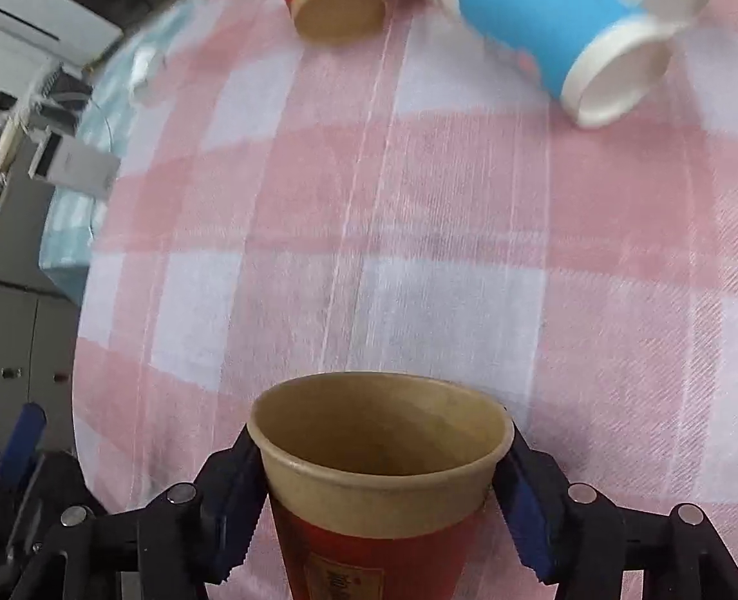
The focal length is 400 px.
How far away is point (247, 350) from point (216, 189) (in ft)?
0.359

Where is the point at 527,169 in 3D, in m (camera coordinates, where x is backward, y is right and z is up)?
(-0.143, 0.062, 0.053)

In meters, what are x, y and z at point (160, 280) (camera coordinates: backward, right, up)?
(-0.241, -0.142, 0.014)

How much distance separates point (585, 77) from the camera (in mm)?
98

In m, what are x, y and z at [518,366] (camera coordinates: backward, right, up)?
(-0.131, 0.053, -0.023)

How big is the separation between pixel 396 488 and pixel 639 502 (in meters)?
0.099

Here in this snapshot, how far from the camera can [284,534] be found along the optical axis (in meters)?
0.086

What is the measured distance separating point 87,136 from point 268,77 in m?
0.763

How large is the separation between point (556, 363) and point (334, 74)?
0.630 feet

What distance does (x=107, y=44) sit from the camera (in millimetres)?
1871

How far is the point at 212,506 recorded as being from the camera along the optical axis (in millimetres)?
71

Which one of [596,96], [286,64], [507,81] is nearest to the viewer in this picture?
[596,96]

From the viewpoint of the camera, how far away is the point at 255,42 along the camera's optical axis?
0.838 feet

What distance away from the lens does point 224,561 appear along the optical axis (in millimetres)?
63

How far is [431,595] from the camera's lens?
0.085 m

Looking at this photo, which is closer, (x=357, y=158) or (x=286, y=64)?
(x=357, y=158)

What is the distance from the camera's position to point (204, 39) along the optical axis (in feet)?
1.003

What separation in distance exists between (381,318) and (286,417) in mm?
63

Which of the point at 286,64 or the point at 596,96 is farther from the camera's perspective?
the point at 286,64

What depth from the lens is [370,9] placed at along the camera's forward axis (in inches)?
7.03

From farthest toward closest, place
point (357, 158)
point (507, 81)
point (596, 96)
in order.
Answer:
point (357, 158), point (507, 81), point (596, 96)

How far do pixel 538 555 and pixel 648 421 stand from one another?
74 mm

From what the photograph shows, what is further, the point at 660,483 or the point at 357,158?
the point at 357,158
